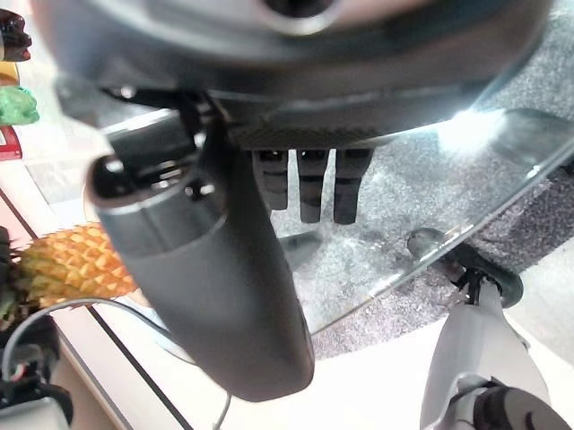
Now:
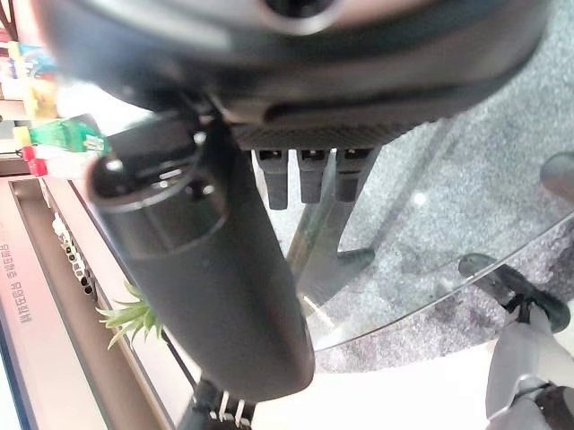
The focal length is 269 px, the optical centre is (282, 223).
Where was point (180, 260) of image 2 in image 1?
on the gripper
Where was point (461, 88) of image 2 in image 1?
on the gripper
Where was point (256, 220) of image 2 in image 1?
on the gripper
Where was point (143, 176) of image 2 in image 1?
on the gripper
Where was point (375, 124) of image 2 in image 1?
on the gripper
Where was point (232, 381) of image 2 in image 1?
on the gripper
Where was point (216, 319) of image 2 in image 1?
on the gripper
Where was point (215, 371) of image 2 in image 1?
on the gripper
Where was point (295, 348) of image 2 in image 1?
on the gripper
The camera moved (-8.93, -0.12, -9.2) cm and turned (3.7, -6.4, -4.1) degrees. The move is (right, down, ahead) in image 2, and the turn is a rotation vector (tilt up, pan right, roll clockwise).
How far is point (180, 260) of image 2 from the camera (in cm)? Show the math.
Match in image 1: it moves with the camera, so can't triangulate
Depth: about 6.1 cm
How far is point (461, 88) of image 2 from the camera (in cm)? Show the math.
Match in image 1: it moves with the camera, so can't triangulate
Depth: about 5.3 cm
